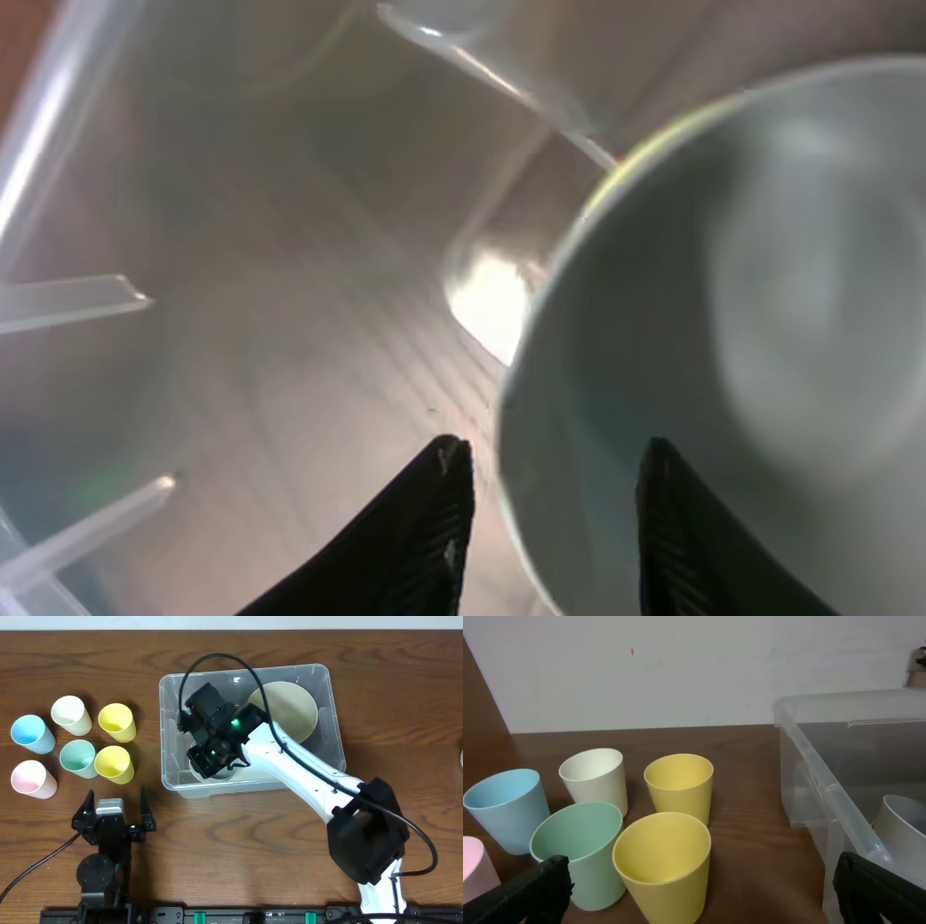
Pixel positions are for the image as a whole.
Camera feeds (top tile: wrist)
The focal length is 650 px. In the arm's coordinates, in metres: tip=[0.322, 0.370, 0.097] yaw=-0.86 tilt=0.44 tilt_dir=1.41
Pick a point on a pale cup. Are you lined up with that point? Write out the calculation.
Pale cup: at (852, 338)
Spot straight below the gripper: (649, 339)
Error right in the picture ≈ 0.053 m
Error up in the picture ≈ 0.007 m
Picture right, in the arm's axes = (cos(yaw), sin(yaw)) = (cos(-0.86), sin(-0.86)) = (0.652, -0.758)
Picture up, in the arm's axes = (-sin(yaw), cos(yaw)) = (0.758, 0.652)
Move = error right * picture right + error up * picture up = 0.053 * (0.652, -0.758) + 0.007 * (0.758, 0.652) = (0.040, -0.036) m
Target = tip + move = (0.322, 0.370) + (0.040, -0.036) = (0.362, 0.334) m
Distance to move = sqrt(0.040^2 + (-0.036)^2) = 0.054 m
Lined up (within 0.02 m)? 0.054 >= 0.02, so no
